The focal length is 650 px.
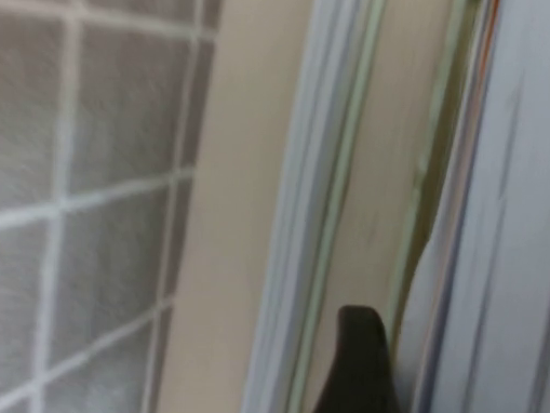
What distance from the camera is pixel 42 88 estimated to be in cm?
13.4

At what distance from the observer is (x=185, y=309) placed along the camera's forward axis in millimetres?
202

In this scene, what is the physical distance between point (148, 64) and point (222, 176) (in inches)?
1.66

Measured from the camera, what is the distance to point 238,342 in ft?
0.639

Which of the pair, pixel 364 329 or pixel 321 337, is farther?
pixel 321 337

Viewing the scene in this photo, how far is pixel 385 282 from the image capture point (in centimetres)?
17.3

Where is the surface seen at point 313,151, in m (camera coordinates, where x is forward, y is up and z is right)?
(0.165, 0.014, 0.010)

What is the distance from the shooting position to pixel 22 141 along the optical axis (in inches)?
5.20

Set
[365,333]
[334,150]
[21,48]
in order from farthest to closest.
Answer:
1. [334,150]
2. [21,48]
3. [365,333]

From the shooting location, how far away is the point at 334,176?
0.554 ft

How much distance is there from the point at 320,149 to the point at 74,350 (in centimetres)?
7.9

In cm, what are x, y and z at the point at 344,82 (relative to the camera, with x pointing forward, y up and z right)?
(16.5, 3.1, 1.8)

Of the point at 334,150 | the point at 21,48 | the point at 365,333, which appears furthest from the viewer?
the point at 334,150

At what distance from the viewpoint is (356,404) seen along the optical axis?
0.080 meters

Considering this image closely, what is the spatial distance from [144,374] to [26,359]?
0.180ft

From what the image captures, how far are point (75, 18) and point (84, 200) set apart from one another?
41 millimetres

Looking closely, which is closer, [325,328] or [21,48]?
[21,48]

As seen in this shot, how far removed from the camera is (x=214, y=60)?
19.5 cm

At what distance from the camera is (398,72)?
169 mm

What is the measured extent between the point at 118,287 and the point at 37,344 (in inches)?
1.18

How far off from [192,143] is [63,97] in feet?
0.193

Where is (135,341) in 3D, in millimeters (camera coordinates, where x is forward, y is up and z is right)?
(188, -39, -40)
